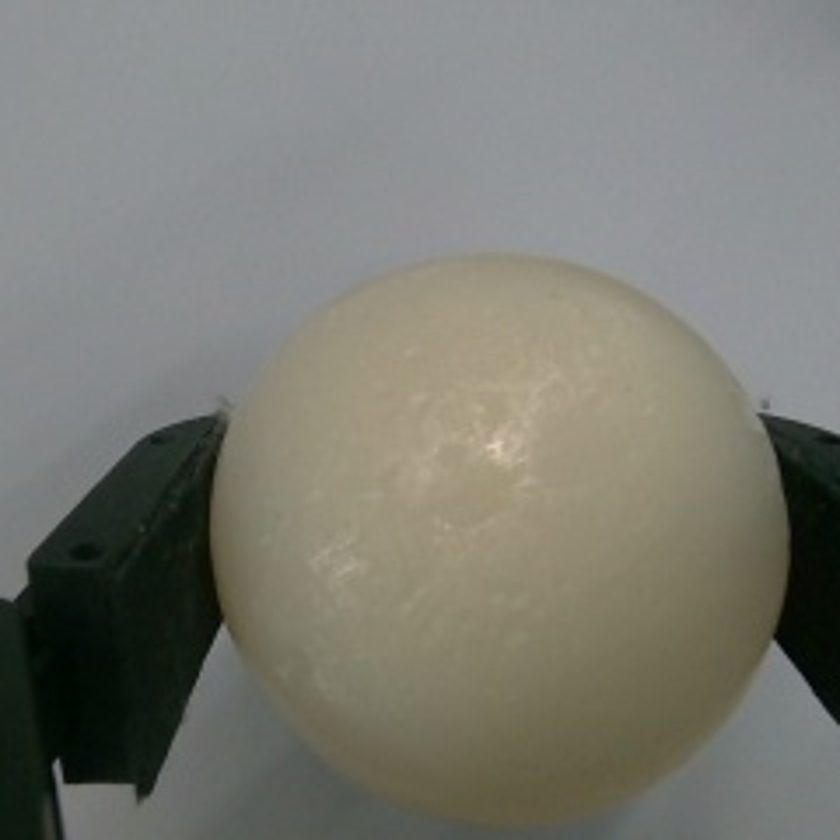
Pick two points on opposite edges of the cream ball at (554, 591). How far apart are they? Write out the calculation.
True size ≈ 5.9 cm
Edges: (296, 333), (702, 739)
Apparent size = √((702 - 296)² + (739 - 333)²) = 574 px
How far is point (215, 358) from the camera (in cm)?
16.0
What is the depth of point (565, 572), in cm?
7.0
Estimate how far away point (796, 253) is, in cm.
17.6
